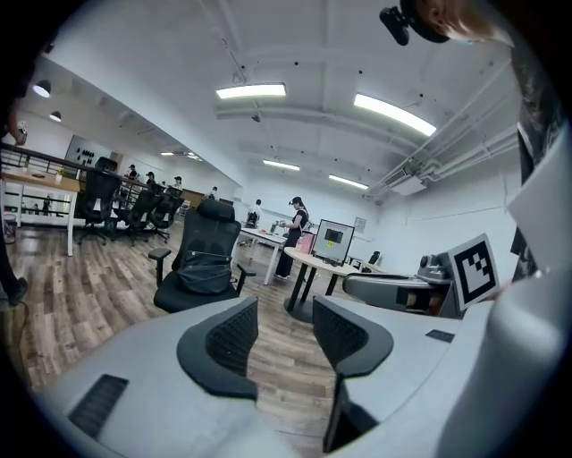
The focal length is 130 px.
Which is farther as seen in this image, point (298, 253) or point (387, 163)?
point (387, 163)

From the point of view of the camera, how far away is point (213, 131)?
9.615 feet

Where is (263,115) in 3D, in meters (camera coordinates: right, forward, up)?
(-0.554, 2.649, 2.728)

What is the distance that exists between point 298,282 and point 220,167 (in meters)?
4.09

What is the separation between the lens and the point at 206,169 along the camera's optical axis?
489.7 centimetres

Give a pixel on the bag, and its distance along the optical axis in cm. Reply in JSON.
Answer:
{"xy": [202, 276], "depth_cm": 72.0}

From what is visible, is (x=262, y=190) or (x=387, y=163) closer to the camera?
(x=387, y=163)

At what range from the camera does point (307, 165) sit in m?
4.24

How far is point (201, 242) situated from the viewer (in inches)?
40.48

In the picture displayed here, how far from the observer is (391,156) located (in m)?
2.60

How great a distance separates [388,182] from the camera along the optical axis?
2.97m

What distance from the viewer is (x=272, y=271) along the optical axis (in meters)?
2.81

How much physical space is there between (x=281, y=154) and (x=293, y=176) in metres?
1.06

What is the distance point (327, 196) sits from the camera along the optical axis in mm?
4913

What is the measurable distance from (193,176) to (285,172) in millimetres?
3947

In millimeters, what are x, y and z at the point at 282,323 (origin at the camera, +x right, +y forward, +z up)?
(-38, 1290, -1021)

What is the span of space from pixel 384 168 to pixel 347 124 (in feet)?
5.86

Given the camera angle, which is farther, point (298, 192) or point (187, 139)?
point (298, 192)
